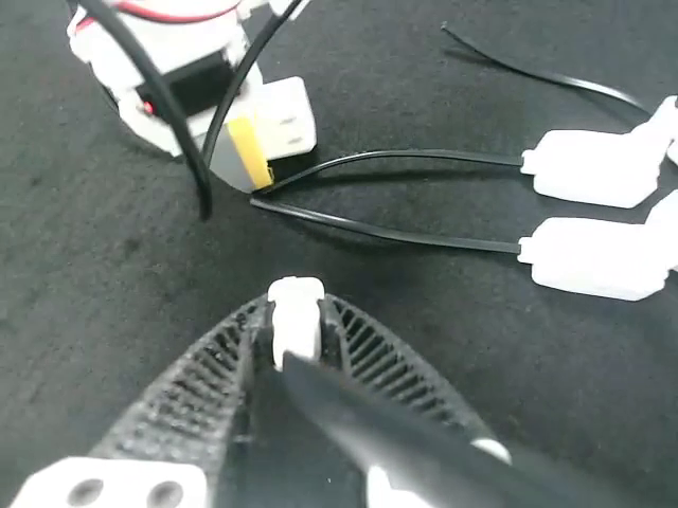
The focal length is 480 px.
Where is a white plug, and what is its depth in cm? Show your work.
Position in the image: (585, 166)
Edge pixels: (598, 133), (620, 207)
Apparent size = sqrt((620 - 598)^2 + (207 - 133)^2) = 77 px
Actual size: about 3.6 cm
Distance from the camera = focal length * actual size / apparent size = 480 * 3.6 / 77 = 22.4 cm
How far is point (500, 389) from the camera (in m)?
0.198
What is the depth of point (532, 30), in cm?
27.4
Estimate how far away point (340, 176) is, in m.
0.238
